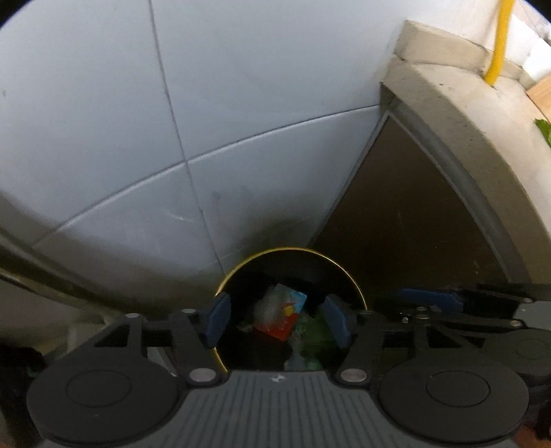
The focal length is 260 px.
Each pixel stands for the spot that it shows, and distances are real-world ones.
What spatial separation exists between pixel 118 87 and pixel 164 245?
0.21m

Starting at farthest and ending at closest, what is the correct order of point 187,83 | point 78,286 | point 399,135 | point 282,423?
point 399,135, point 78,286, point 187,83, point 282,423

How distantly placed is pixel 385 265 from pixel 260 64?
0.35 m

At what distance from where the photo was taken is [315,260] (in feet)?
1.27

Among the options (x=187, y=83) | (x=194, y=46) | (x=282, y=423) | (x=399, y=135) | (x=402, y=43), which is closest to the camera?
(x=282, y=423)

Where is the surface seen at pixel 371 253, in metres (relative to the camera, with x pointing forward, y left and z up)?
(0.412, -0.159, -0.027)

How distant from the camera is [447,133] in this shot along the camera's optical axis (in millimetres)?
176

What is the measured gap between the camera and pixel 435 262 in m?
0.28

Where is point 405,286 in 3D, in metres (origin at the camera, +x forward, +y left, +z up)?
(0.356, -0.199, -0.075)

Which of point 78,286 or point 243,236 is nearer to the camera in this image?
point 78,286

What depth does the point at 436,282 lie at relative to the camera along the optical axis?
0.29m

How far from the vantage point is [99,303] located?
249mm

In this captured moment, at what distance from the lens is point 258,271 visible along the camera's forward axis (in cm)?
39.8

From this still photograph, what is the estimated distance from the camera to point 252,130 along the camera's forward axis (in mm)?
200

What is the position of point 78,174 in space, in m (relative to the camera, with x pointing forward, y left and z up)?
(0.135, 0.139, 0.044)

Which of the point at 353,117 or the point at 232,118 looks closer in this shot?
the point at 232,118

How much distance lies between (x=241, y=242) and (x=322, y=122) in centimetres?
22.8

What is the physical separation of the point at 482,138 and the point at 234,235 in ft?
1.07

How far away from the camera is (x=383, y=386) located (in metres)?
0.05

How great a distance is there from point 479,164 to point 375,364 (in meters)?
0.20

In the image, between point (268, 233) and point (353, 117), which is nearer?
point (353, 117)

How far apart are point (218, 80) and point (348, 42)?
0.11 meters

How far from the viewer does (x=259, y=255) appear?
367 millimetres
